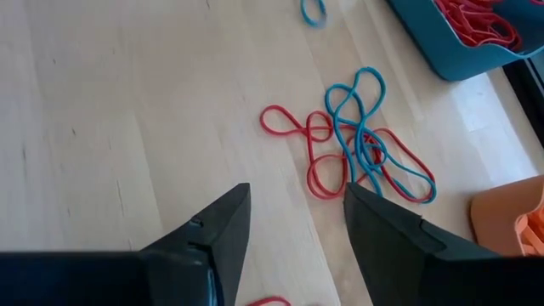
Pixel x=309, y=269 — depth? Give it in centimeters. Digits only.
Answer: 18.0
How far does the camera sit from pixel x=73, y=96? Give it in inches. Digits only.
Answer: 6.5
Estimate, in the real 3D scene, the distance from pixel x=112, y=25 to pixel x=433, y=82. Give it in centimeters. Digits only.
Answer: 28.0
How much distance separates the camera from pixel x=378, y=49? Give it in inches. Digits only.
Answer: 10.1
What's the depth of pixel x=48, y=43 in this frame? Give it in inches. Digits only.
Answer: 6.7
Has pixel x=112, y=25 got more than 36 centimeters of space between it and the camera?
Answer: no
